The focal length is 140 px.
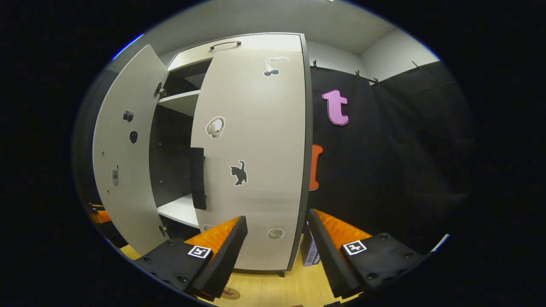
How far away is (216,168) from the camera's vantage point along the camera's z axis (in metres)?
0.281

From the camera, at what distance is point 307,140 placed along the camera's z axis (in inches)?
11.43

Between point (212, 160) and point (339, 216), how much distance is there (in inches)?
32.82

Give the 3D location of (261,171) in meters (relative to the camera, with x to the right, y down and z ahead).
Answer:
(-0.027, 0.035, 0.285)

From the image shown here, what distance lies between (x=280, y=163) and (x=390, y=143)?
2.658ft

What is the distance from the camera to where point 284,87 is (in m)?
0.285

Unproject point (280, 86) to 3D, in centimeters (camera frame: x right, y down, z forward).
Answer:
(1.5, -19.1, 28.4)

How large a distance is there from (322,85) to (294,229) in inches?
35.11

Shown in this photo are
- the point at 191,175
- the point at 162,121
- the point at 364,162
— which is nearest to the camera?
the point at 191,175

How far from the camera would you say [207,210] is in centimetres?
28.5

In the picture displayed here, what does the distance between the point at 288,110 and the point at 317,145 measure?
0.469 m

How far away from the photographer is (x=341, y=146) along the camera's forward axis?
2.353 feet

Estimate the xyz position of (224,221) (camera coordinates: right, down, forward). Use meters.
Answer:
(-0.123, 0.181, 0.287)

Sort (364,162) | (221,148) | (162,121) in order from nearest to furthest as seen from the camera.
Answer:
(221,148) → (162,121) → (364,162)

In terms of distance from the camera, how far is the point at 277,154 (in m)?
0.286

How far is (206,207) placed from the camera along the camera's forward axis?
24.7cm

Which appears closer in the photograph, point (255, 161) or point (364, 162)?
point (255, 161)

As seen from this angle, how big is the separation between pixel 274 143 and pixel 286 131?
39 millimetres

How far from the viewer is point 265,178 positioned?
28.6 cm

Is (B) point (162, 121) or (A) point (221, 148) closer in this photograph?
(A) point (221, 148)

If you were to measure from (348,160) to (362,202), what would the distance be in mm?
347

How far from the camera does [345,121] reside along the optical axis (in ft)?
2.346
